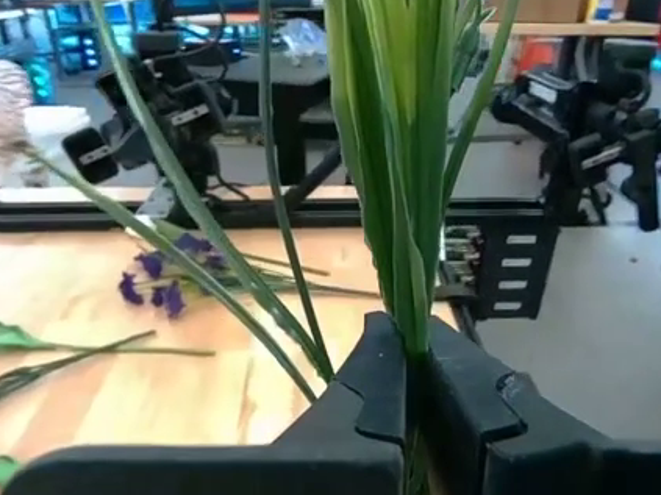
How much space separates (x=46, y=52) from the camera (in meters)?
4.779

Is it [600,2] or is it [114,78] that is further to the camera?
[600,2]

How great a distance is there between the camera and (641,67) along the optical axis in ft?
2.047

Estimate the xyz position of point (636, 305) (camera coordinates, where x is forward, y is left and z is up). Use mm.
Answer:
(2127, -1338, -253)

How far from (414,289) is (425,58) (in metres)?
0.041

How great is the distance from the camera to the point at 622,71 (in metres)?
0.623

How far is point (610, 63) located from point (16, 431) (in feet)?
2.550

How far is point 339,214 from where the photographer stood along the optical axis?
814 millimetres

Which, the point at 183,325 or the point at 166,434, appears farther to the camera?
the point at 183,325

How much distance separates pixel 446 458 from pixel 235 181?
98.2 centimetres

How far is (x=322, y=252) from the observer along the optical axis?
0.744 meters

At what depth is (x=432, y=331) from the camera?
9.1 cm

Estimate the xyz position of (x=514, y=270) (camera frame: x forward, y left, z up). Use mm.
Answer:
(848, -315, -40)

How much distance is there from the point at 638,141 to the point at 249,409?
1.793ft

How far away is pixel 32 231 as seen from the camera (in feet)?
2.637

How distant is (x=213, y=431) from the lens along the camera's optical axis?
1.478 ft

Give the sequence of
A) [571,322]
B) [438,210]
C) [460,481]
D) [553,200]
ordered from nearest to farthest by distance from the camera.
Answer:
[460,481], [438,210], [553,200], [571,322]

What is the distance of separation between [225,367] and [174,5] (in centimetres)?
93.2

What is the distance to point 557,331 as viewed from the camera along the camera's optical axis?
6.507 ft

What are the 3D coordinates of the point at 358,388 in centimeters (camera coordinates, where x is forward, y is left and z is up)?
(7.0, -0.4, -2.0)

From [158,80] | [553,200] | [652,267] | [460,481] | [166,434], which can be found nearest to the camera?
[460,481]

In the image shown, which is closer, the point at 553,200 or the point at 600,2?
the point at 553,200

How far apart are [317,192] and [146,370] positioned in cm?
49.8
